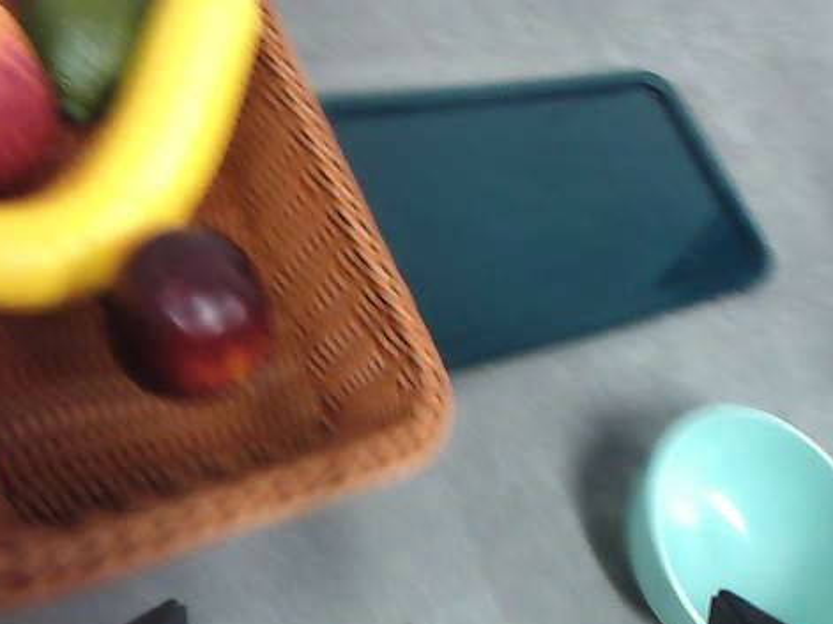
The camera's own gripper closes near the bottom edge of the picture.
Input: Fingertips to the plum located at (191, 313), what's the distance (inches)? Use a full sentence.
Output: The gap between the jaw tips and the plum located at (191, 313) is about 7.9 in.
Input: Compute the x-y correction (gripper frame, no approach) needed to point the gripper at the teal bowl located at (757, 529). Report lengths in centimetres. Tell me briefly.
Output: Go 15.8 cm to the right and 12.7 cm down.
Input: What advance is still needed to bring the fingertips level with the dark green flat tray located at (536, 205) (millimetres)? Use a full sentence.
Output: Along the tool axis, the dark green flat tray located at (536, 205) sits beyond the tool tip by 364 mm.
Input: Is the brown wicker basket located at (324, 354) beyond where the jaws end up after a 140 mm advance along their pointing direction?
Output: yes
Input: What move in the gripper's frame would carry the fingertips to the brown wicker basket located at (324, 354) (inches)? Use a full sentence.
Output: Move 2.2 in to the left, 0.9 in down and 9.2 in forward.
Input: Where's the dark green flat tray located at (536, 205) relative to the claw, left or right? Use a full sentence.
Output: Measured against the claw, the dark green flat tray located at (536, 205) lies right.
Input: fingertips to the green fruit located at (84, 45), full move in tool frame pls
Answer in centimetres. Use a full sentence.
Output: Go 14.9 cm to the left, 10.1 cm up and 25.3 cm forward.
